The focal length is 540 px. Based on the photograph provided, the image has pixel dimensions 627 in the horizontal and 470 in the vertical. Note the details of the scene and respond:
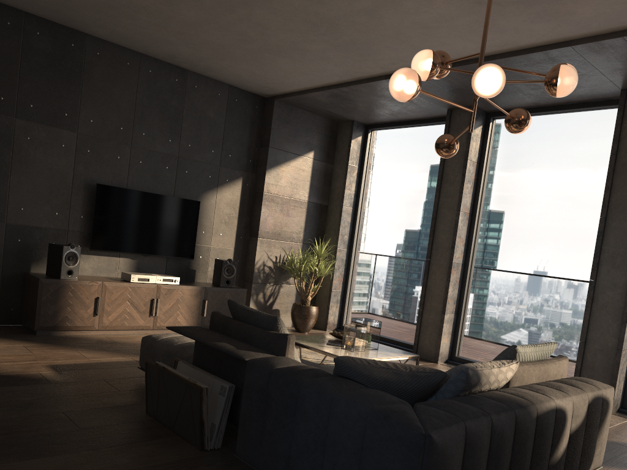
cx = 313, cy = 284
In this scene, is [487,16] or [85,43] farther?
[85,43]

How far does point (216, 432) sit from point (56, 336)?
3.00 m

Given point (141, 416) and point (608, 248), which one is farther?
point (608, 248)

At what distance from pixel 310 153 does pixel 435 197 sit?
1994 mm

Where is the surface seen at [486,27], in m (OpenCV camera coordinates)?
(1.12, -1.66, 3.49)

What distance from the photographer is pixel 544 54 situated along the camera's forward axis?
14.8ft

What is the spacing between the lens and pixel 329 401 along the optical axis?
7.49 ft

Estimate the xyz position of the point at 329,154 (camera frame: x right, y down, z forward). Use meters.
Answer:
(0.23, -1.88, 7.80)

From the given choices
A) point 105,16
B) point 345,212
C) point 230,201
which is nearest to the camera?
point 105,16

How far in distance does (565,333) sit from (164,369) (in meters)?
4.27

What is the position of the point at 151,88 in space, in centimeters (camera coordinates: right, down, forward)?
(-183, -221, 610)

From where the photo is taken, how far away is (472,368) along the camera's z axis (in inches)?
97.9

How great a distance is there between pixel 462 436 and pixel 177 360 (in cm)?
201

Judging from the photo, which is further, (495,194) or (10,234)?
(495,194)

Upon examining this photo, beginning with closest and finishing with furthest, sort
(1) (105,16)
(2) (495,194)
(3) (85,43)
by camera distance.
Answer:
(1) (105,16) < (3) (85,43) < (2) (495,194)

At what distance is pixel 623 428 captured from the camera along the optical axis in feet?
14.9

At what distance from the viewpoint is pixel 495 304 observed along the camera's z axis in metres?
6.21

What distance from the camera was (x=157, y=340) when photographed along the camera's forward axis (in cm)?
406

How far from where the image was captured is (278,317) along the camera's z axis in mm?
3015

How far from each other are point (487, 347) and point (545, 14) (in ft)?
11.7

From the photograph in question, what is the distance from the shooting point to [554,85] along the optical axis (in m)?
3.27

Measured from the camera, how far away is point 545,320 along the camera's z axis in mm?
5780

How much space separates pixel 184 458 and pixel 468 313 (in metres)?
4.46
